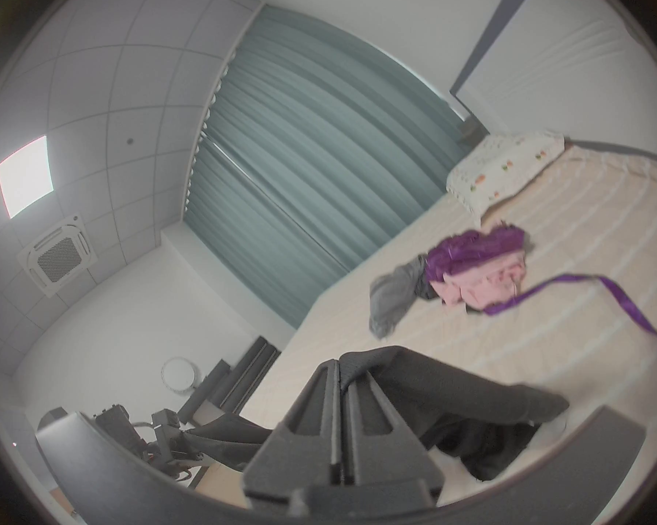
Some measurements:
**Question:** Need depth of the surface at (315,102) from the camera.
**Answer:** 4.3 feet.

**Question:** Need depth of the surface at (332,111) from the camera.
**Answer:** 4.3 feet.

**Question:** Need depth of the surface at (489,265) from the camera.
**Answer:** 1.0 feet.

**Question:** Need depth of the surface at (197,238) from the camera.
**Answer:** 9.4 feet.

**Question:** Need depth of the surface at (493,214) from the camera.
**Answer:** 1.6 feet.

